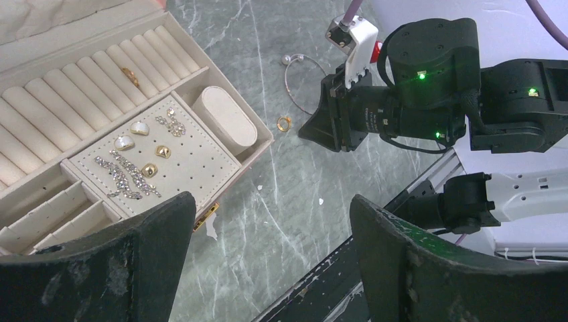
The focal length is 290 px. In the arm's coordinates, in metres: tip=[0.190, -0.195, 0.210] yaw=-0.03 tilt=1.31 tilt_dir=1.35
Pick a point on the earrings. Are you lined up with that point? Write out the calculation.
Earrings: at (145, 168)
Where the gripper would land if lowered straight down: (167, 233)
Gap right in the image ≈ -0.044 m
Gap up in the image ≈ 0.042 m
Image right, in the arm's axes = (cos(yaw), sin(yaw)) = (cos(-0.03), sin(-0.03)) = (1.000, -0.030)
Image up, in the arm's axes = (-sin(yaw), cos(yaw)) = (0.030, 1.000)
Move = gap right × image right + gap up × image up = -0.044 × (1.000, -0.030) + 0.042 × (0.030, 1.000) = (-0.043, 0.043) m
New position = tip + move = (0.190, -0.195) + (-0.043, 0.043) = (0.147, -0.152) m
Distance to move = √((-0.043)² + 0.043²) = 0.061 m
Lined up (within 0.02 m)? 0.061 ≥ 0.02, so no
